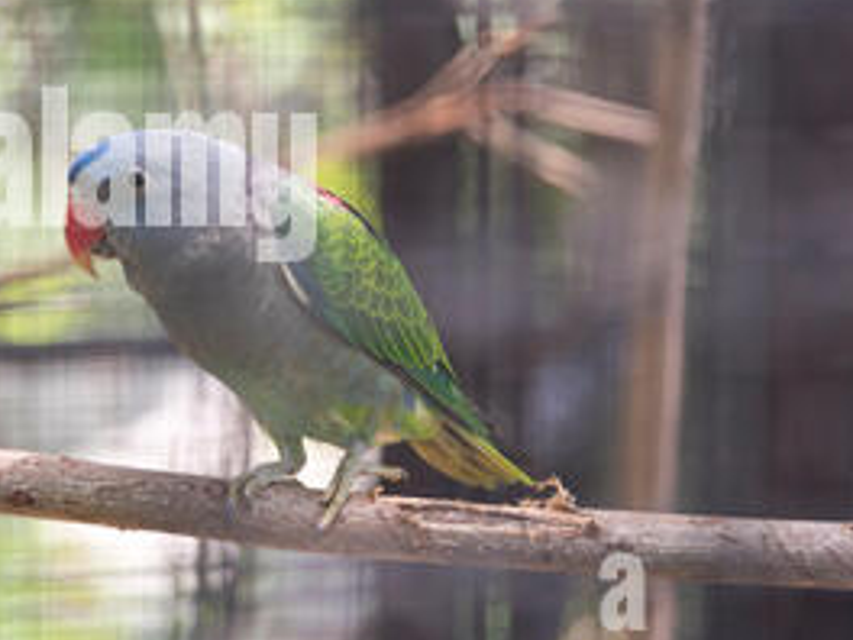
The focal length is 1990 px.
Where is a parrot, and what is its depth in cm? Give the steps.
Pixel: (279, 308)
Opposite edges: (98, 143), (537, 486)
Size in the image = sqrt((537 - 98)**2 + (486 - 143)**2) = 557 px
True size ~ 23.0 cm
Distance = focal length * true size / size in the image = 1990 * 23.0 / 557 = 82.2 cm
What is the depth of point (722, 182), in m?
1.154
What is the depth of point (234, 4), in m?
1.191
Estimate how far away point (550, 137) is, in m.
1.157
